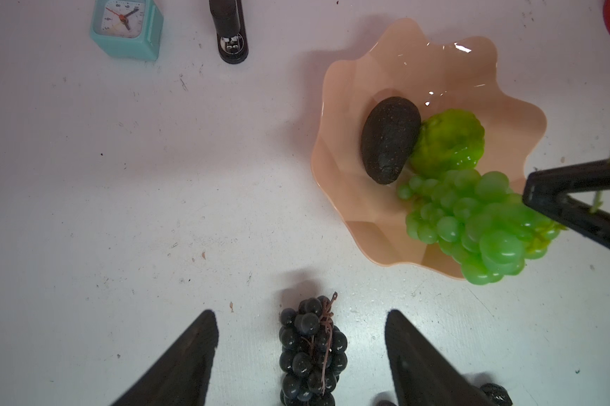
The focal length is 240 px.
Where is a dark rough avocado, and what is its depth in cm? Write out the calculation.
Pixel: (391, 129)
Edge pixels: (362, 129), (412, 149)
Span in pixels = sqrt((412 - 362)**2 + (149 - 129)**2) = 54 px
True span ~ 5.6 cm
Distance from the camera = focal length * true span / span in pixels = 240 * 5.6 / 54 = 24.9 cm
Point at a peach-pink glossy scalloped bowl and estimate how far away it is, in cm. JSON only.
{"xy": [443, 76], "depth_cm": 28.4}
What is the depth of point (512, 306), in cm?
29.7
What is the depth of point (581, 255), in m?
0.311
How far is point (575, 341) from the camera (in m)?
0.298
